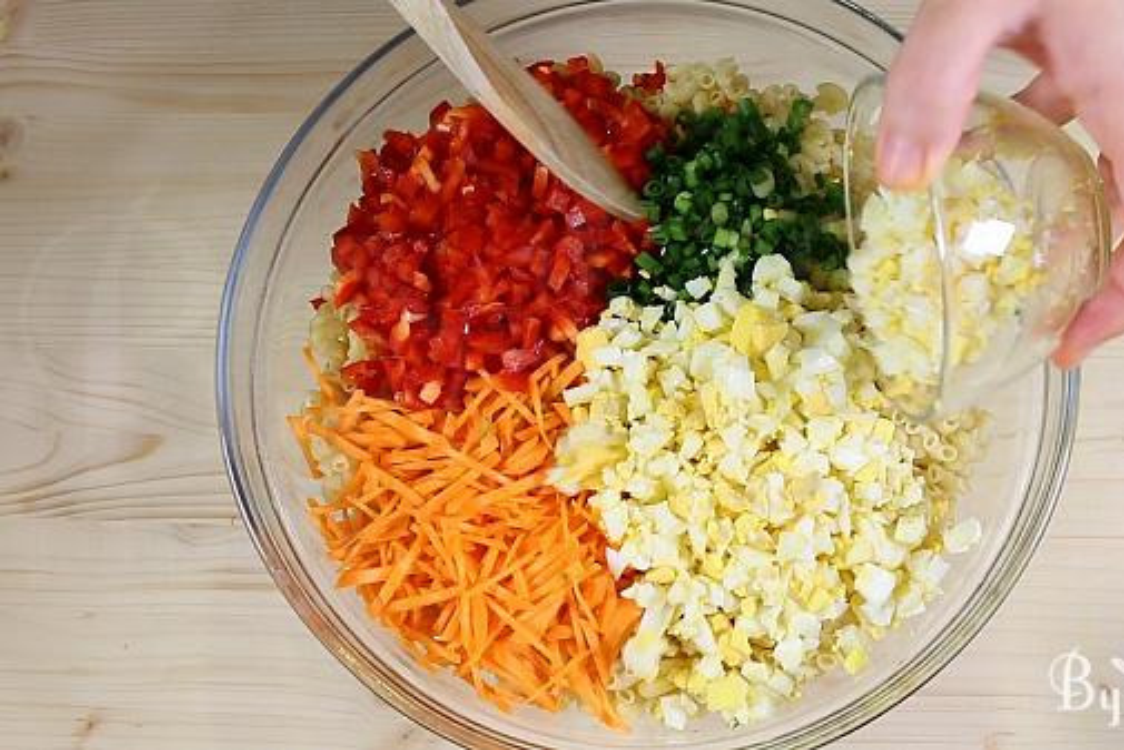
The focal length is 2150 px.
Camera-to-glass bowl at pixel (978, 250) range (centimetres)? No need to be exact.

58 cm

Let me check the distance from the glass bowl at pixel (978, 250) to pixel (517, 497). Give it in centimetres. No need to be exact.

16 cm

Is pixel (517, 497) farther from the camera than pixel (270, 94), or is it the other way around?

pixel (270, 94)

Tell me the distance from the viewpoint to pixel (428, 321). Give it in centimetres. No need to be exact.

66 cm

